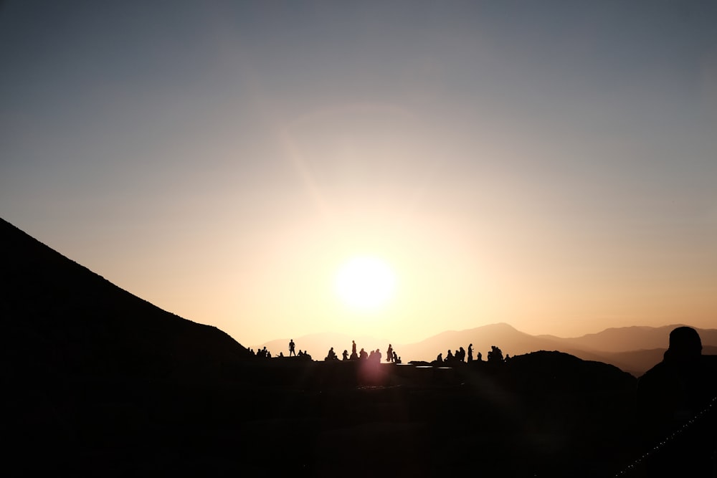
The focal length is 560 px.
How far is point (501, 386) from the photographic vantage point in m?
27.9

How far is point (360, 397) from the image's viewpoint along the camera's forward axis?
22.6m

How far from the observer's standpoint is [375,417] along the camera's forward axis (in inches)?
814

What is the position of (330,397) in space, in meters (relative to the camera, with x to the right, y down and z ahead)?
(-1.15, 6.41, 22.56)

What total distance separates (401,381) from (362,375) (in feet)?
7.42

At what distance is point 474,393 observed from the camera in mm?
23844

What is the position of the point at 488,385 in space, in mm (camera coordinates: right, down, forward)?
(6509, 7352, 27891)

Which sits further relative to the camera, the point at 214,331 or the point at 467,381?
the point at 214,331

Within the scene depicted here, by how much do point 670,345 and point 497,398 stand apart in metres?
18.8

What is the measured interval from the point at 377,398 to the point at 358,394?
827 millimetres

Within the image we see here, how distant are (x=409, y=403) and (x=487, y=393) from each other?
13.4ft

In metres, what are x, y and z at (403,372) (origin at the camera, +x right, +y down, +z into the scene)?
(2.65, 7.89, 33.00)

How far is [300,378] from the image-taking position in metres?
29.2

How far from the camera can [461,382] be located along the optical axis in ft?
101

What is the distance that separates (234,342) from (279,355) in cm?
2241

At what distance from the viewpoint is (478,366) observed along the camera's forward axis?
35656 millimetres

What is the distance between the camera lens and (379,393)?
23.1 meters

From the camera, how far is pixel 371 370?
30578 millimetres

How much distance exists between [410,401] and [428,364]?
17.2m
